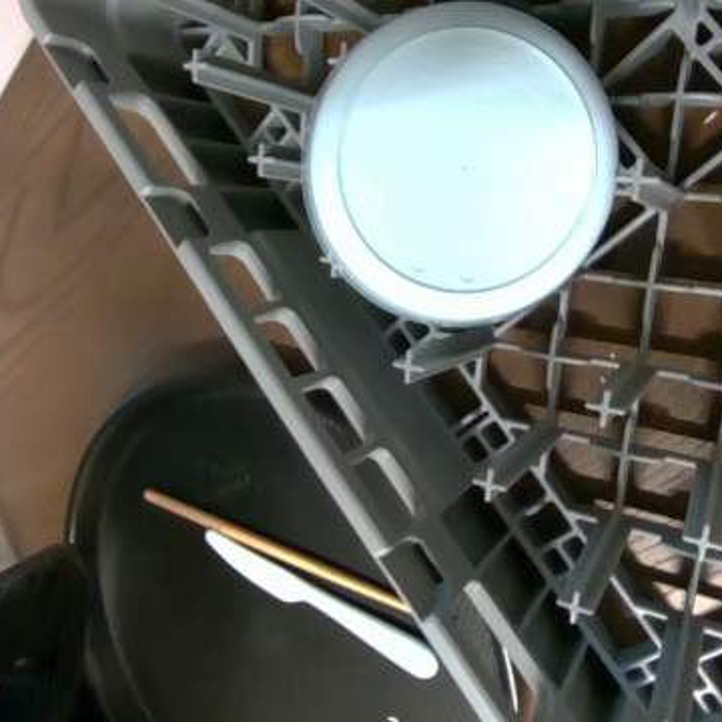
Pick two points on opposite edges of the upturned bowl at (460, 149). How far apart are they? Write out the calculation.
Real size ≈ 9.9 cm
Edge pixels: (301, 164), (616, 164)
Apparent size = 616 − 301 = 315 px
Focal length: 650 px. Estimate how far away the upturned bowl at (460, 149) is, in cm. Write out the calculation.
Depth = focal length × real size ÷ apparent size = 650 × 9.9 ÷ 315 = 20.4 cm
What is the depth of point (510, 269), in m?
0.209
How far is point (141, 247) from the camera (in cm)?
43.6
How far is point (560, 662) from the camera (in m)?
0.296
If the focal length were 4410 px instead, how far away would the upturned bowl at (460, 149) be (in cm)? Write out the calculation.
Depth = focal length × real size ÷ apparent size = 4410 × 9.9 ÷ 315 = 138.6 cm
